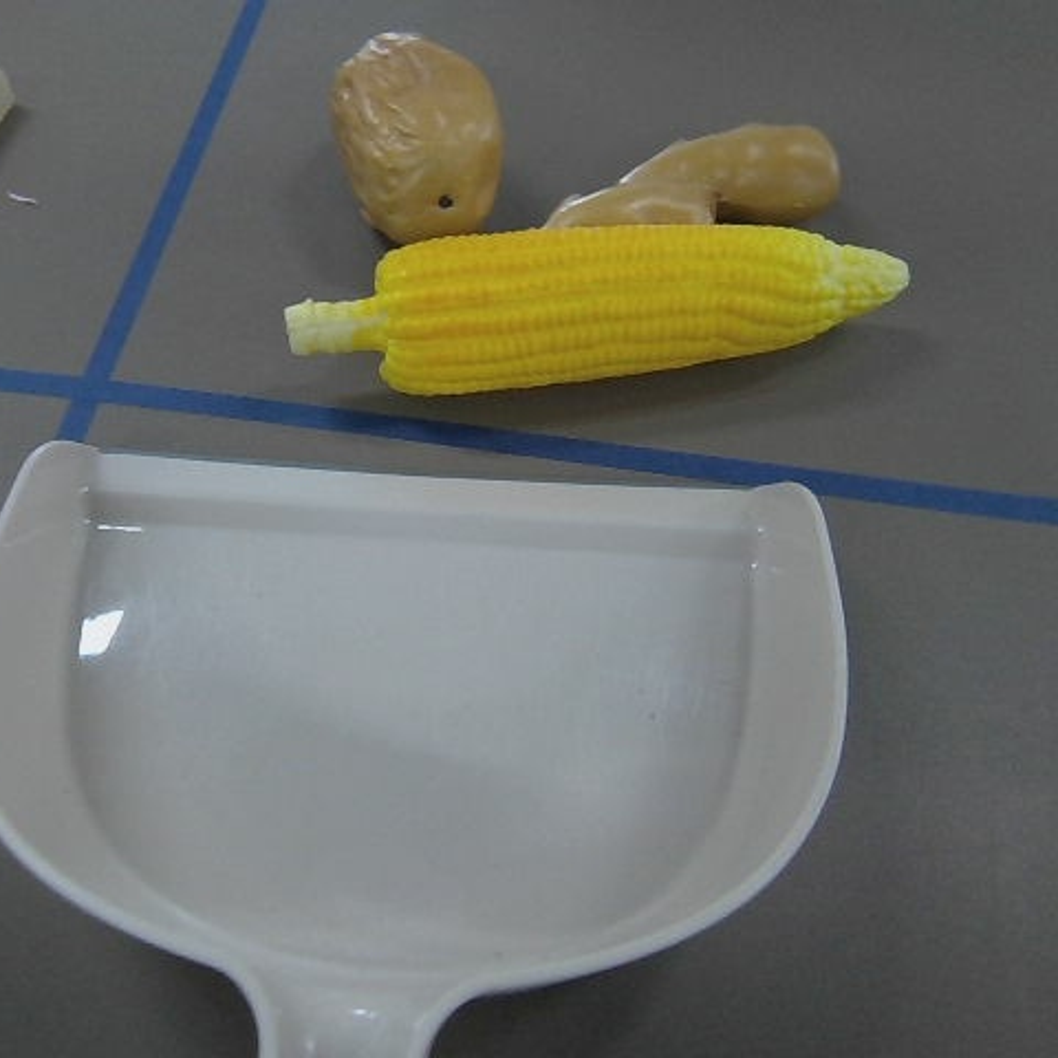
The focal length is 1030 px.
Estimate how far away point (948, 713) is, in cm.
29.0
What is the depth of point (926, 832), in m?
0.272
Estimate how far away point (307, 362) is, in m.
0.367
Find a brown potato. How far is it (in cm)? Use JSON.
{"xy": [415, 115], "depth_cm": 36.0}
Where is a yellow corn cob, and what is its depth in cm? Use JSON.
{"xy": [536, 307], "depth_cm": 32.2}
